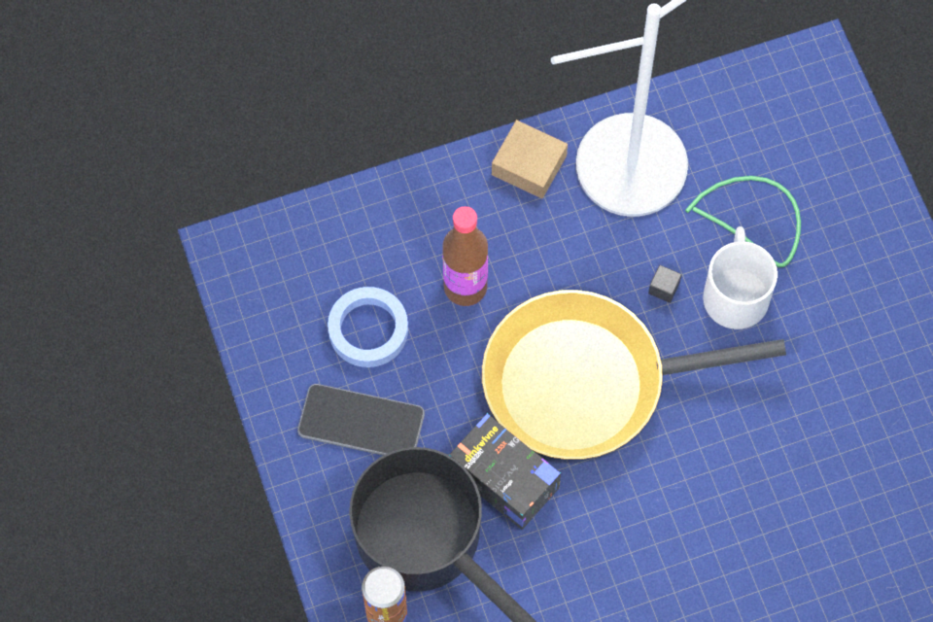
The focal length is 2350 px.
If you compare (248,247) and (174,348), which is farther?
(174,348)

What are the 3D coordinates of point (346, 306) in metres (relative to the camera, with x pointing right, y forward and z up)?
(-0.163, 3.195, 0.006)

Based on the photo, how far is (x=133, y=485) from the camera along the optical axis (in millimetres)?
4100

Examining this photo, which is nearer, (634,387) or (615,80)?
(634,387)

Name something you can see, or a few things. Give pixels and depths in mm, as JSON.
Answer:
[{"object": "box", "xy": [506, 471], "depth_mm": 3062}, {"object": "mug", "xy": [740, 284], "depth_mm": 3227}]

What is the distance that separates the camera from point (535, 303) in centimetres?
317.9

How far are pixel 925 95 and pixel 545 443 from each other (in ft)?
5.104

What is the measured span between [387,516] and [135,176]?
1.414m

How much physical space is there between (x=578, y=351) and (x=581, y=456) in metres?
0.168

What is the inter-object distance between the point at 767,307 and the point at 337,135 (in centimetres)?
136.3

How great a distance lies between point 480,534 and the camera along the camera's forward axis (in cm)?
310.0

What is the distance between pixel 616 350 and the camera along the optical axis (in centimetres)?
319.2

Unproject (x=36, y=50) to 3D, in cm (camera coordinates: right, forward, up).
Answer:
(-80.9, 441.9, 49.1)

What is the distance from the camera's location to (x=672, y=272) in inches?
126.07

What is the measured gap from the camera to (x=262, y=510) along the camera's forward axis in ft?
13.392

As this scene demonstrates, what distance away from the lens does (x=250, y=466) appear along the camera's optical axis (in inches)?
161.88

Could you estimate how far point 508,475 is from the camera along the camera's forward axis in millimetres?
3060

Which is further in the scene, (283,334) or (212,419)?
(212,419)
